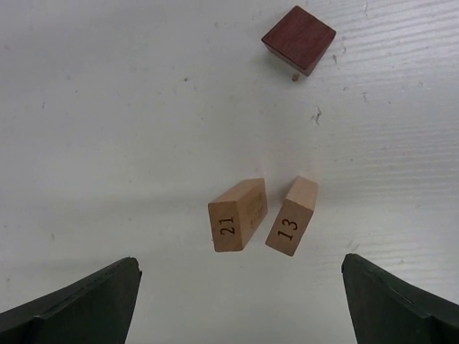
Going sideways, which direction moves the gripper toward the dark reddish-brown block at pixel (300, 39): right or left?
right
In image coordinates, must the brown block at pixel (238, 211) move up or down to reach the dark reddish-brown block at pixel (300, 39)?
up
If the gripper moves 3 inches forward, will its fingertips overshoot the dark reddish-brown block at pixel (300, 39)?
no
